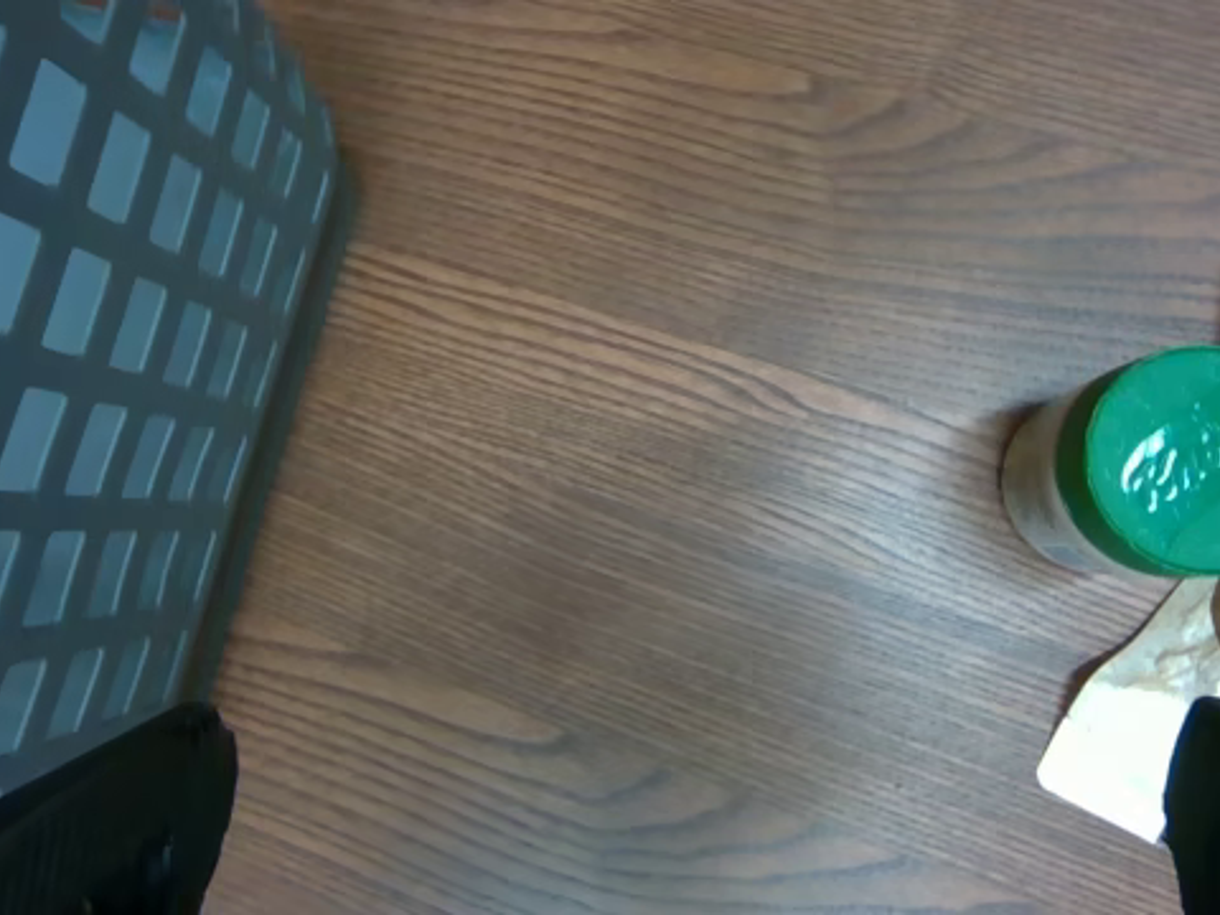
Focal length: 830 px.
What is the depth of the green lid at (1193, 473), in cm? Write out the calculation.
Real size: about 6.2 cm
Opposite edges: (1184, 350), (1202, 573)
Size in pixels = sqrt((1202 - 1184)^2 + (573 - 350)^2) = 224 px
Depth = focal length * real size / size in pixels = 830 * 6.2 / 224 = 23.0 cm
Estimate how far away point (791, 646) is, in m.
0.315
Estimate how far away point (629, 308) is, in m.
0.338
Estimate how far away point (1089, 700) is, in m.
0.294
